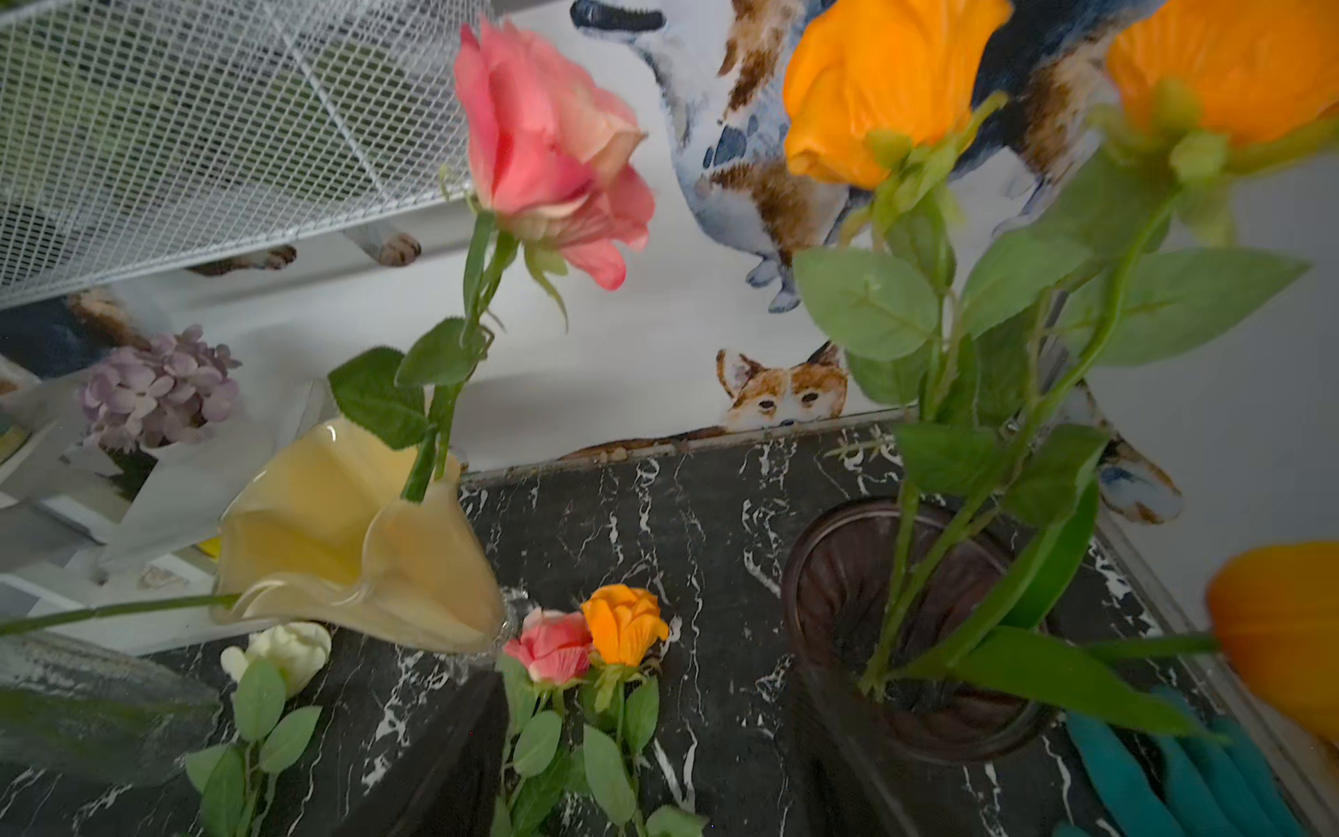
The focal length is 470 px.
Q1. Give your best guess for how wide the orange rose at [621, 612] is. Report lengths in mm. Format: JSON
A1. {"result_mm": 59}

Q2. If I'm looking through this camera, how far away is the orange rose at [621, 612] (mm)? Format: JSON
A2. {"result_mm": 379}

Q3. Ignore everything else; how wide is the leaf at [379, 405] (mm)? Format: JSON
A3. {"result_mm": 27}

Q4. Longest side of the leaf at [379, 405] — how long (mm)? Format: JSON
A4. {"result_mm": 40}

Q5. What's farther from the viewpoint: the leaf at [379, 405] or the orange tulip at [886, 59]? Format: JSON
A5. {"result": "leaf"}

